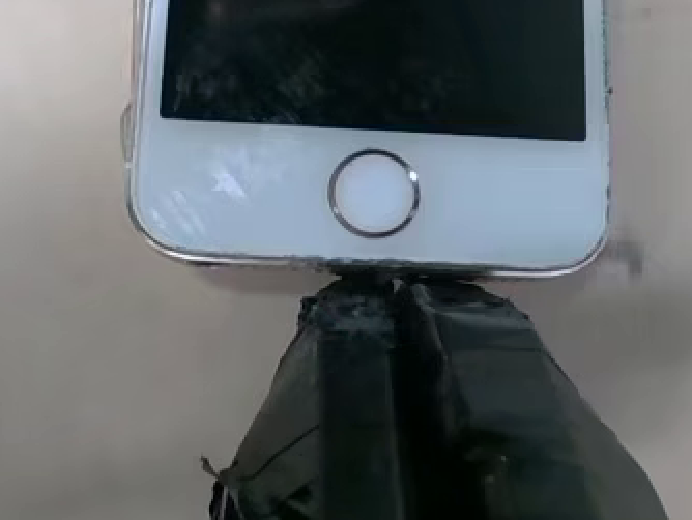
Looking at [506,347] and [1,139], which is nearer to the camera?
[506,347]

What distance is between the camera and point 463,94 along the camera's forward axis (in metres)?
0.093

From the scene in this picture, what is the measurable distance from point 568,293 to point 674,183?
0.065ft

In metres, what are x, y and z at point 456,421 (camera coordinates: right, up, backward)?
(0.009, -0.013, -0.067)

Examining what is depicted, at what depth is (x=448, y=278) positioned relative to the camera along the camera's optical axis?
0.311 ft

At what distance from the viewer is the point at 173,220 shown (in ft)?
0.292

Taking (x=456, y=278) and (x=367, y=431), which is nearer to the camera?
(x=367, y=431)

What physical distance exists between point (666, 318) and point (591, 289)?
0.010 metres

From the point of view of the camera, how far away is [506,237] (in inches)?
3.65

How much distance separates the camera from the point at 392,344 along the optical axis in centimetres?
8.2

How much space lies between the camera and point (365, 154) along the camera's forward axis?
91 millimetres

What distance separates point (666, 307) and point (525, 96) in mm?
34

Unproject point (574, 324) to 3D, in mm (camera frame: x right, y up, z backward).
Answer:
(29, -8, -105)

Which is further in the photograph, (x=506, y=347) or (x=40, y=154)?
(x=40, y=154)

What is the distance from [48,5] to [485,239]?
6.1cm

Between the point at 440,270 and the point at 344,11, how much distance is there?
0.031 m

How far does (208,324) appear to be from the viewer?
100 mm

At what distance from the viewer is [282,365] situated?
0.273 feet

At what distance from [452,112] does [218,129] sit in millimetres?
26

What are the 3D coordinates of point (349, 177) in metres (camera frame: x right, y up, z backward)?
(0.000, 0.009, -0.090)

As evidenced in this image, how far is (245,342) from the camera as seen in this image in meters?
0.101
